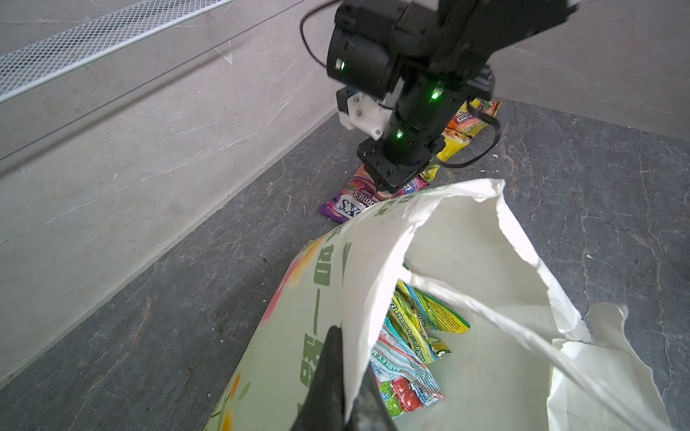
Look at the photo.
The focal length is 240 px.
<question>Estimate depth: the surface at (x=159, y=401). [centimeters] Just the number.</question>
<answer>31</answer>
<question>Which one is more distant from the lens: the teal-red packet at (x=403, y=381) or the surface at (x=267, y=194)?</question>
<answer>surface at (x=267, y=194)</answer>
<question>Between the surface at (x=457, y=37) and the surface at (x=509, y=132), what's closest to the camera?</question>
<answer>surface at (x=457, y=37)</answer>
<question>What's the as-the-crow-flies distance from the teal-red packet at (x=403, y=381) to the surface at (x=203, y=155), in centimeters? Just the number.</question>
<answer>47</answer>
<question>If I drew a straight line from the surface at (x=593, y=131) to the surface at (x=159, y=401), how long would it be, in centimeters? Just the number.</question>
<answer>81</answer>
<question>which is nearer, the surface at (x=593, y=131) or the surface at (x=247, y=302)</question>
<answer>surface at (x=247, y=302)</answer>
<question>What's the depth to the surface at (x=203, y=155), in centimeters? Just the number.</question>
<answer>47</answer>
